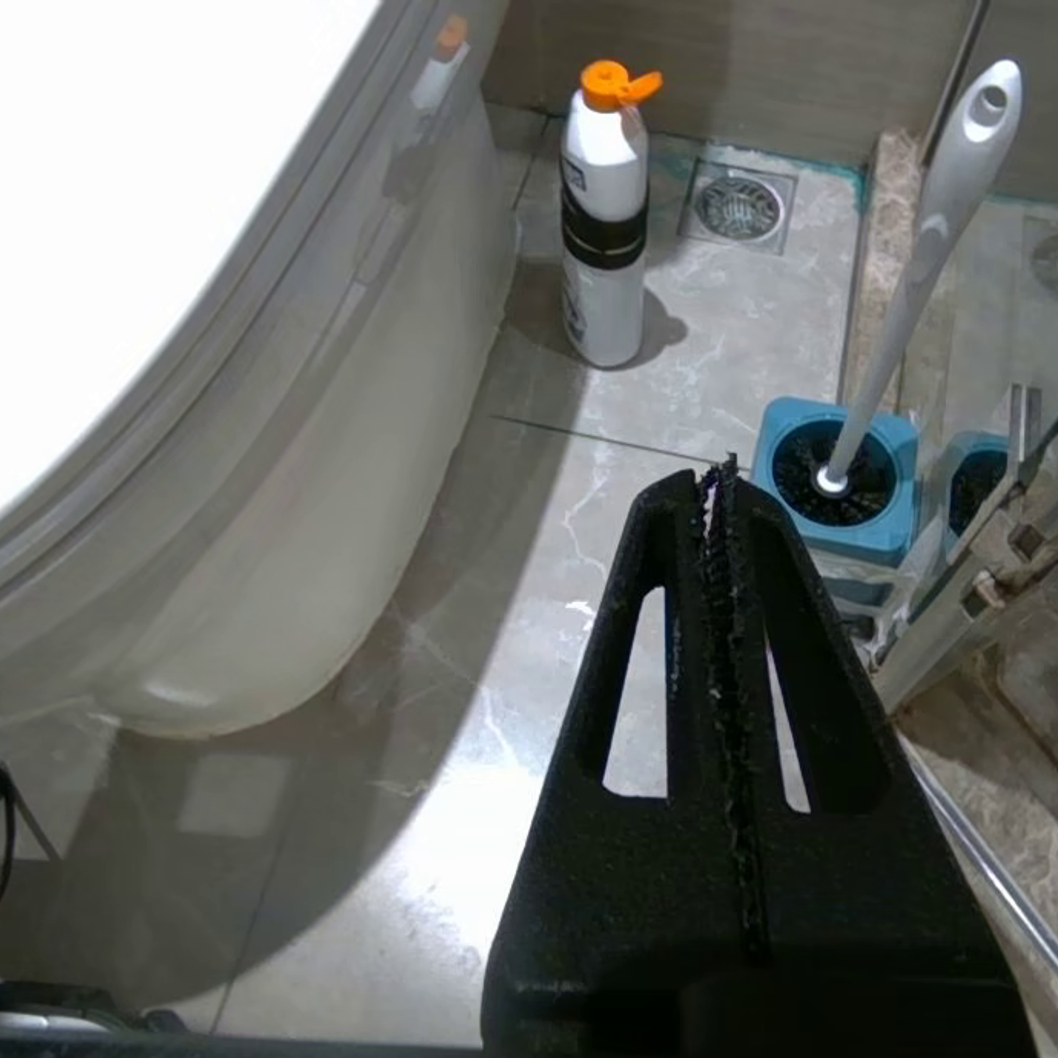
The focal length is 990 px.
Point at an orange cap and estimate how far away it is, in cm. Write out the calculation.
Pixel: (607, 86)
Opposite edges: (582, 85), (661, 85)
Size in pixels = 661 - 582 = 79 px
Real size ≈ 4.9 cm
Depth = focal length * real size / size in pixels = 990 * 4.9 / 79 = 61.4 cm
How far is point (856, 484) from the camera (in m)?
0.574
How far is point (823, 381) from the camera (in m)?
0.793
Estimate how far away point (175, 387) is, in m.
0.340
